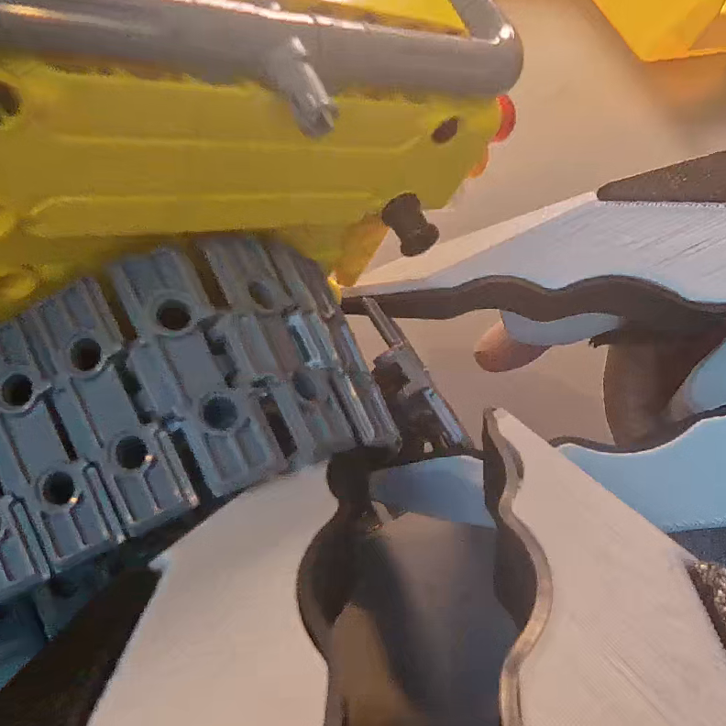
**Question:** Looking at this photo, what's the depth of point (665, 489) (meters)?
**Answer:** Approximately 0.152 meters

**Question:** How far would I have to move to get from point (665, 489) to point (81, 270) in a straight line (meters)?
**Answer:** Approximately 0.119 meters

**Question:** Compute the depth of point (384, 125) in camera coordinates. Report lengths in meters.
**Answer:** Approximately 0.114 meters

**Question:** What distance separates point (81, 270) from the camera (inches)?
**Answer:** Approximately 4.5 inches

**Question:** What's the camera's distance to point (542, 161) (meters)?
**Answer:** Approximately 0.361 meters

